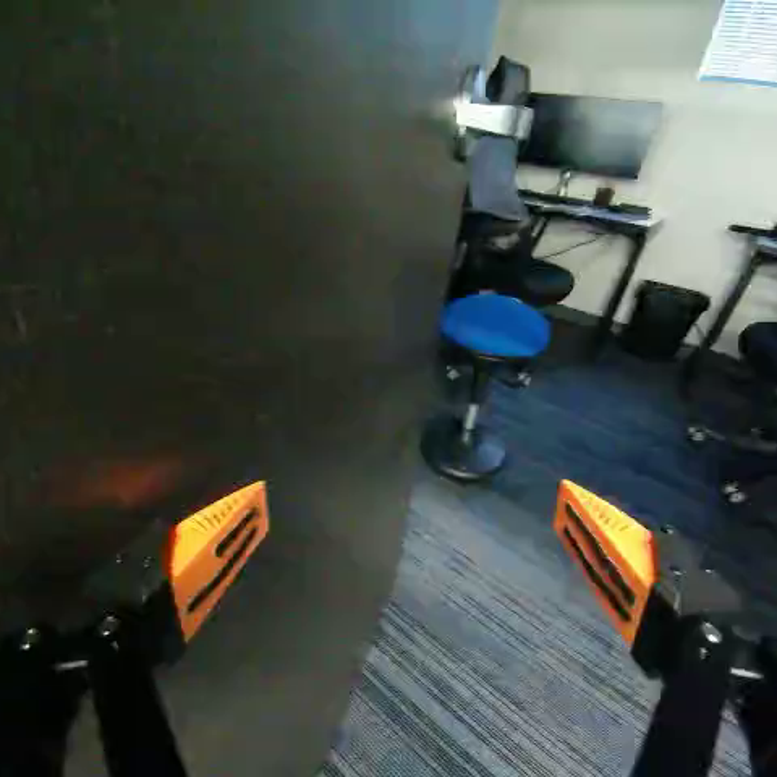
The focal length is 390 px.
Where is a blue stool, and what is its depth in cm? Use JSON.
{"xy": [497, 332], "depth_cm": 108.3}
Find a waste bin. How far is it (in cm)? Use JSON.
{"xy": [667, 311], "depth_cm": 228.2}
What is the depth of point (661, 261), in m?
2.395
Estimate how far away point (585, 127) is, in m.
2.228
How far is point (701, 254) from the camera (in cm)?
225.8
